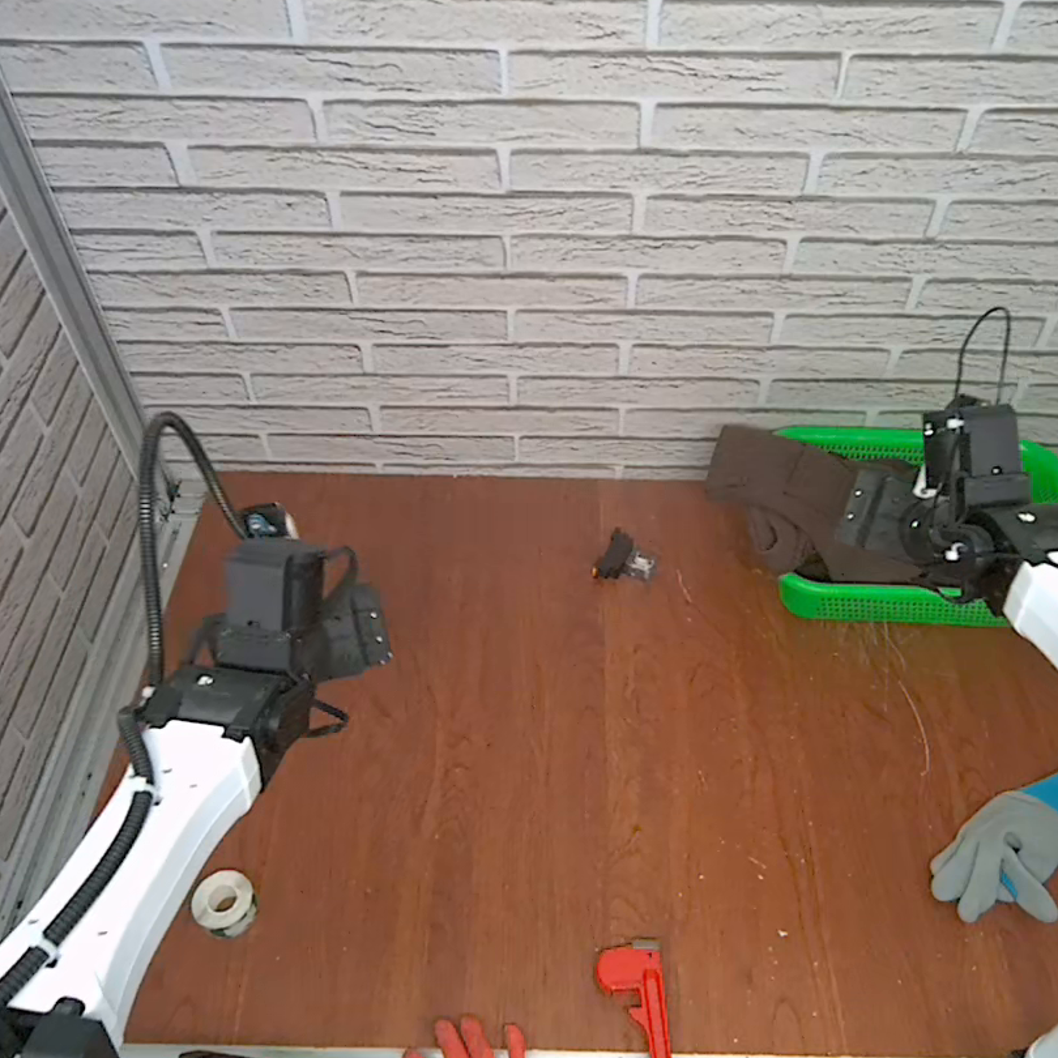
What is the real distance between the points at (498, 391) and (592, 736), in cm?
44.7
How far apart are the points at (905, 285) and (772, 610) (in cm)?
39.7
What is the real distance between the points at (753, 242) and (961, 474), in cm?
45.0
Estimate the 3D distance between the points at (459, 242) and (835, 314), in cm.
43.5
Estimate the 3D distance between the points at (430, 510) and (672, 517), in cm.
31.4
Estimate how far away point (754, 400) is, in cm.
118.5
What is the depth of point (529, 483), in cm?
126.2
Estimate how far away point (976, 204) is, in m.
0.989
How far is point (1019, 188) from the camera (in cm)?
97.4
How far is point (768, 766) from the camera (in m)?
0.996
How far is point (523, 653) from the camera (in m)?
1.080
